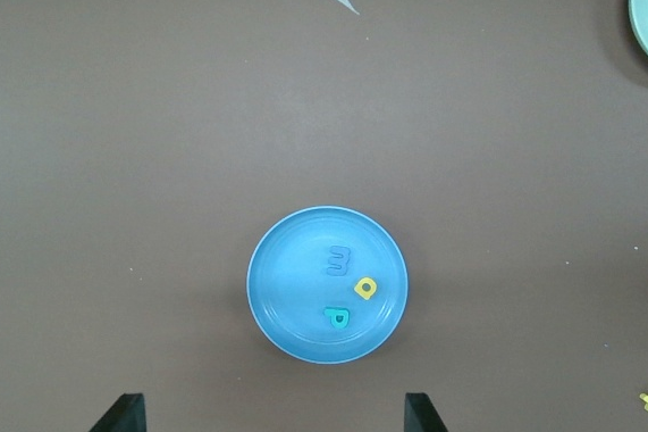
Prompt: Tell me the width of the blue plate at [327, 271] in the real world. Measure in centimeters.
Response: The real width of the blue plate at [327, 271] is roughly 19.5 centimetres.

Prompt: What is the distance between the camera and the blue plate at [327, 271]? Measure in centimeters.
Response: The blue plate at [327, 271] has a depth from the camera of 55.7 centimetres.

